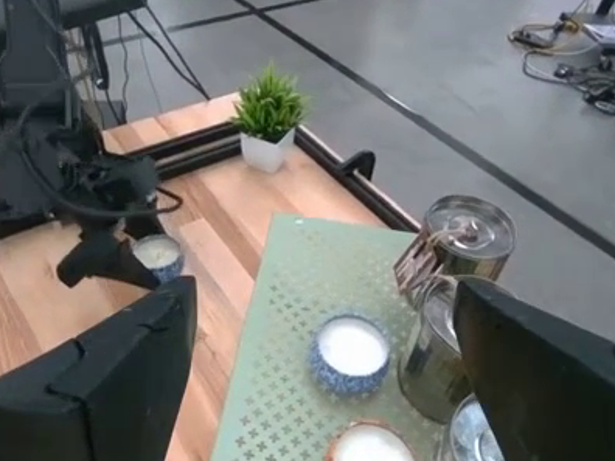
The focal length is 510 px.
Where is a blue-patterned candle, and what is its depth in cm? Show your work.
Location: (350, 348)
Edge pixels: (316, 338), (385, 373)
Size in pixels = √((385 − 316)² + (373 − 338)²) = 77 px
Physical size ≈ 5.8 cm
Distance = focal length × physical size ÷ size in pixels = 510 × 5.8 ÷ 77 = 38.4 cm
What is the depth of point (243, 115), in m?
0.771
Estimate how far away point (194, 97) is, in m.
2.655
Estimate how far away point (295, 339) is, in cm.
42.8
